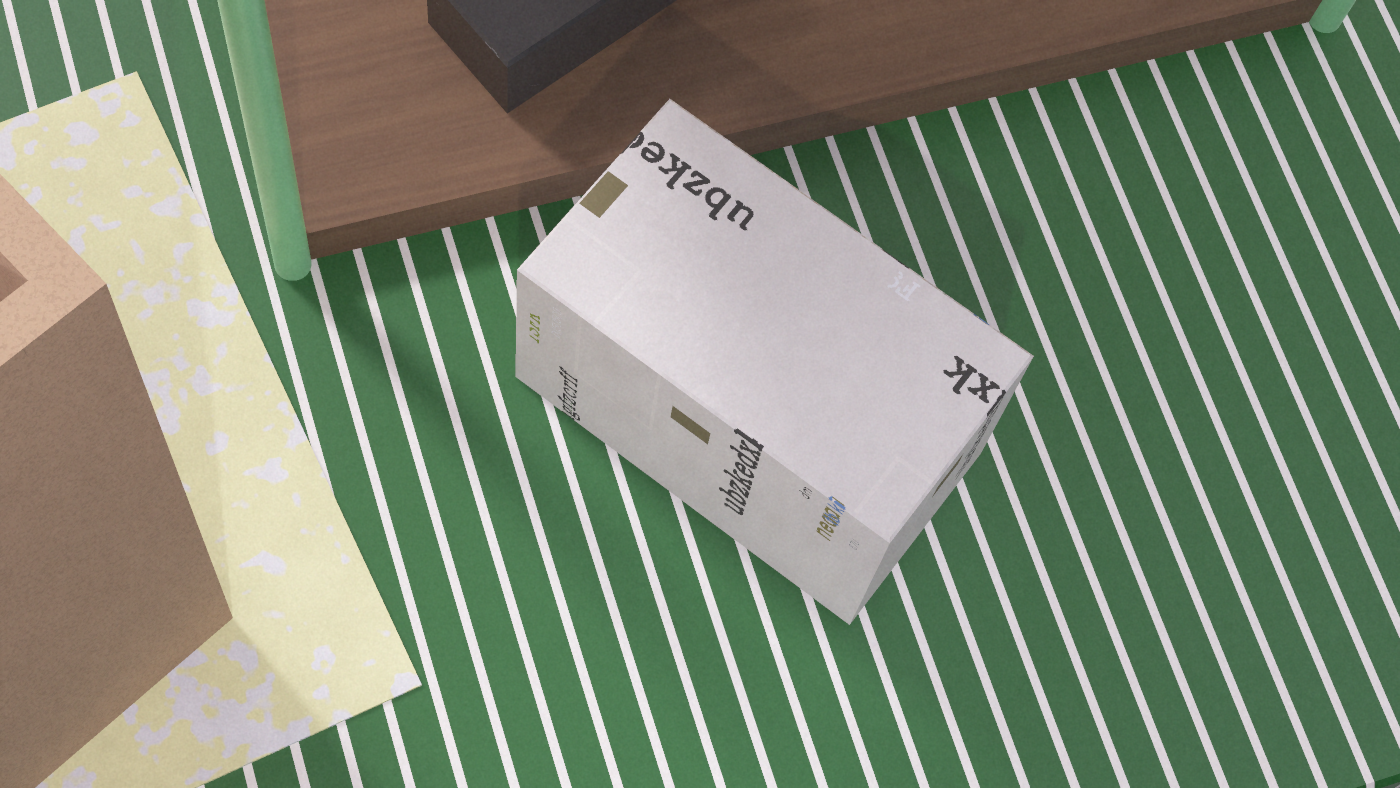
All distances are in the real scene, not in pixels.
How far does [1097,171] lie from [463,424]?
21.0 cm

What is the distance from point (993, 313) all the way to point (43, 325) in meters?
0.34

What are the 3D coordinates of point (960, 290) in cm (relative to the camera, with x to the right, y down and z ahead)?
(7.8, -3.1, 69.2)

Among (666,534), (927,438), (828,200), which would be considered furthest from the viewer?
(828,200)

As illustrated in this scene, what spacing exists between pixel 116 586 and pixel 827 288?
0.640 feet

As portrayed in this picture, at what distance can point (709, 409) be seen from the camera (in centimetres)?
59.2

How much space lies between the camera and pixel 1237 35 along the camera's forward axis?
73.0 cm

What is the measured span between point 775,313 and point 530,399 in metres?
0.10

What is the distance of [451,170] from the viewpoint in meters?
0.67

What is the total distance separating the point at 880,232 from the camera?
69.7cm

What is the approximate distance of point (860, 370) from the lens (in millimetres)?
598

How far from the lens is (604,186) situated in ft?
2.01

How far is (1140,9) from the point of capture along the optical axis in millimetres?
714

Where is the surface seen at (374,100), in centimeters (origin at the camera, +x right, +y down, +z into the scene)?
(-9.6, -8.6, 68.1)

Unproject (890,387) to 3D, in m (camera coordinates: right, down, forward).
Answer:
(0.049, -0.002, 0.597)

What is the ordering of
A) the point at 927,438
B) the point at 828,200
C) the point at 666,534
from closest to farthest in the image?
1. the point at 927,438
2. the point at 666,534
3. the point at 828,200

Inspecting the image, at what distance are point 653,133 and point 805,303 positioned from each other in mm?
63

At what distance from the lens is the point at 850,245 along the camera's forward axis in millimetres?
612

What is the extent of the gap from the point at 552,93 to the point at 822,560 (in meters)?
0.17

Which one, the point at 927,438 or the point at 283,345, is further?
the point at 283,345

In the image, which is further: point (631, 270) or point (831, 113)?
point (831, 113)

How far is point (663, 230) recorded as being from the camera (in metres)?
0.61

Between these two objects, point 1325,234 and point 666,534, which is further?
point 1325,234
